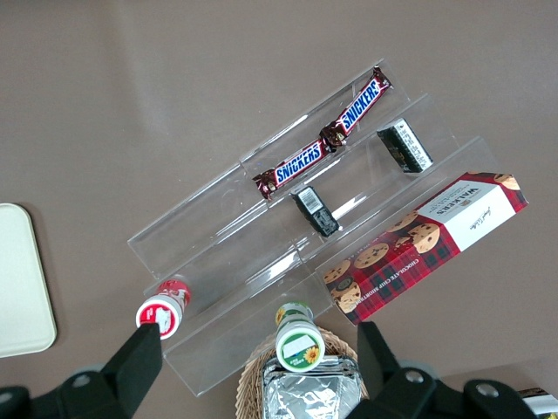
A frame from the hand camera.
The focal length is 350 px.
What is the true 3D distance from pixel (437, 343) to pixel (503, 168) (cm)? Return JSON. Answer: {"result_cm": 33}
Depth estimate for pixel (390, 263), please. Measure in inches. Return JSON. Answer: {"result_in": 15}
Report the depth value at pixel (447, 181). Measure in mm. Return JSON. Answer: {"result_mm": 574}
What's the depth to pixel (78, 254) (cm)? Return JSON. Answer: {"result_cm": 58}
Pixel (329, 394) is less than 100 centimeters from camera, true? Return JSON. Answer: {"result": true}
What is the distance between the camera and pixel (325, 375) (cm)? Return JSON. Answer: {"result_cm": 54}
